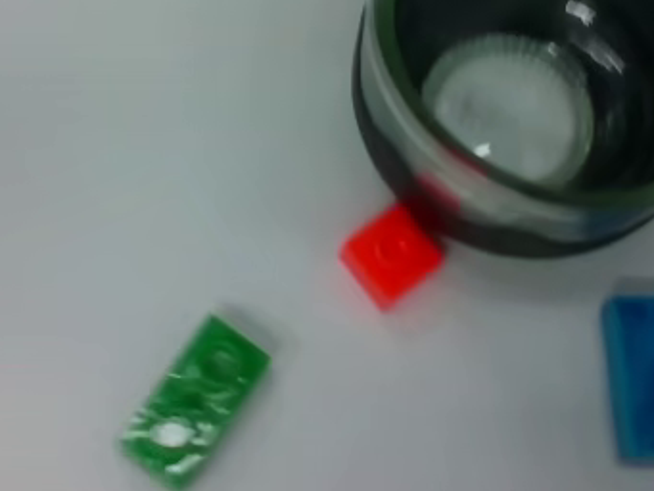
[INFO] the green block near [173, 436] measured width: 17 mm
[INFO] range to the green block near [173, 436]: 234 mm
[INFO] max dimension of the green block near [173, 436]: 32 mm
